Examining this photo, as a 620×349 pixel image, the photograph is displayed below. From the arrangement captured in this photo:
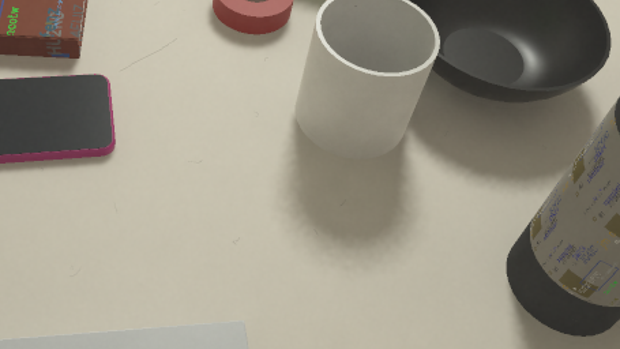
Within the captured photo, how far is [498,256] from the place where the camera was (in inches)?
21.09

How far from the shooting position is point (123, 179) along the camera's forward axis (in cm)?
51.8

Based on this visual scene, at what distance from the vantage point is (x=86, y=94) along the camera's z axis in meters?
0.54

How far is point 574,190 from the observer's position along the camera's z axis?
1.470 feet

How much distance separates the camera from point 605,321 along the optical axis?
496mm

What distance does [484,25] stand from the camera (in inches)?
26.30

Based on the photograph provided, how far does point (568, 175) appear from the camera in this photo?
459 mm

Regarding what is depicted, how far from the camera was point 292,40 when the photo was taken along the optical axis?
0.62 meters

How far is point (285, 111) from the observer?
22.80 inches

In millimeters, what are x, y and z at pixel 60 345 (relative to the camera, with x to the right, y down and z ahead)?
(-132, 90, 411)
